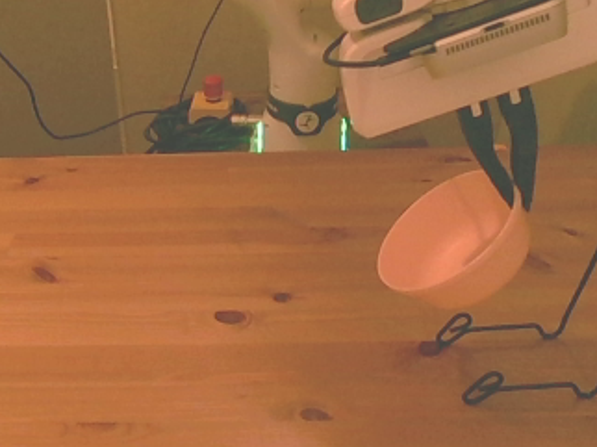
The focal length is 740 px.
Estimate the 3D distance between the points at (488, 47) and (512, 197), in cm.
11.8
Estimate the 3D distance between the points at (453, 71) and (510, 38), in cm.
4.2
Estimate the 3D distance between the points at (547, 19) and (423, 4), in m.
0.09
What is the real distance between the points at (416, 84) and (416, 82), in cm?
0.1
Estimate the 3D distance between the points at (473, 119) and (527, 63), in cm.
5.1
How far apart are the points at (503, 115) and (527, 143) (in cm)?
2.8
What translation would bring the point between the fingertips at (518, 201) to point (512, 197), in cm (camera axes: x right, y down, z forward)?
-0.9, -0.3, -1.2
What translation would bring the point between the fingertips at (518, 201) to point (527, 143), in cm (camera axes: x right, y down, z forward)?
-0.6, -4.1, -3.0
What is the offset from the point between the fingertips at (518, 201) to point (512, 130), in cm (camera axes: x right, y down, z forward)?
-1.8, -5.0, -3.2
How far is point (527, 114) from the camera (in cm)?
52.2
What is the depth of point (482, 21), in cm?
49.6
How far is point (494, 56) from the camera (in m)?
0.50
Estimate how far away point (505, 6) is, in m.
0.49
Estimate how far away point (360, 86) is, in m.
0.52
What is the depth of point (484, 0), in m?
0.48
